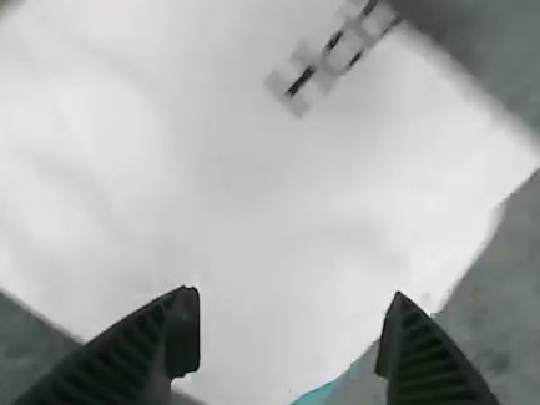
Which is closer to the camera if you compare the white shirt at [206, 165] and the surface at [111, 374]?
The surface at [111, 374] is closest.

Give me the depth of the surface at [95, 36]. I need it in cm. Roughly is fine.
19 centimetres or so.

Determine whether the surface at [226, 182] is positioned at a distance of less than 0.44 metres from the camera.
Yes.

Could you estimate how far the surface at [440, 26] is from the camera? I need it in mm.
Its depth is about 288 millimetres.

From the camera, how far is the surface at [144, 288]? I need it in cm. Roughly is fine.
Depth: 19 centimetres.

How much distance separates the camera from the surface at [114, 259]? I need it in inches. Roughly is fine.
Roughly 7 inches from the viewpoint.

